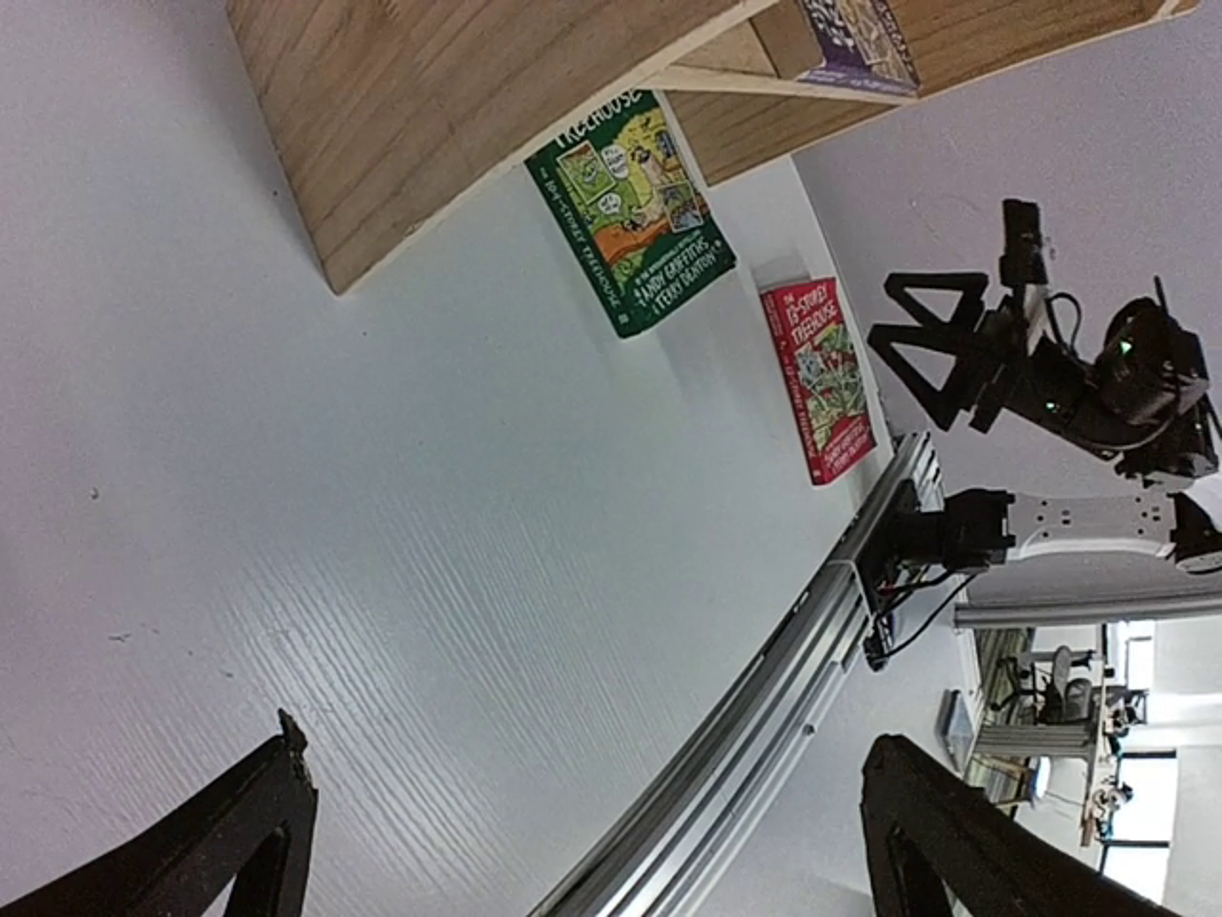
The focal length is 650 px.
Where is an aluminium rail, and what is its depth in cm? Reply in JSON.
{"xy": [764, 669], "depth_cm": 52.4}
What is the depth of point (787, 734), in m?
0.52
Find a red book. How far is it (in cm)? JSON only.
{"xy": [820, 377], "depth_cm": 62.7}
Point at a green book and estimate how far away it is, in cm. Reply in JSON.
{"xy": [632, 211], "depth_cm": 44.7}
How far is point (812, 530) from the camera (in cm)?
60.9
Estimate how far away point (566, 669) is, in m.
0.38
